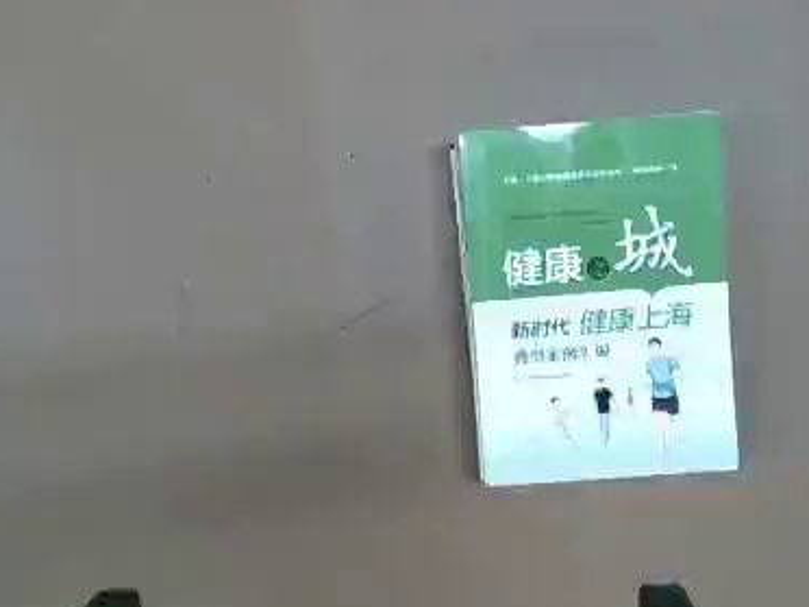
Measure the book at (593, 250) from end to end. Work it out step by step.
Physical size ≈ 23.8 cm
Edges: (585, 122), (608, 476)
Size in pixels = √((608 − 585)² + (476 − 122)²) = 355 px
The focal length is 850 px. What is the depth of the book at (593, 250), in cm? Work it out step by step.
Depth = focal length × physical size / size in pixels = 850 × 23.8 / 355 = 57.0 cm
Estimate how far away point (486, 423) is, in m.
0.572
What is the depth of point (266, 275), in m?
0.604
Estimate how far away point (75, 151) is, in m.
0.596
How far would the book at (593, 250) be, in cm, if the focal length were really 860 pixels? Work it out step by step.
Depth = focal length × physical size / size in pixels = 860 × 23.8 / 355 = 57.7 cm
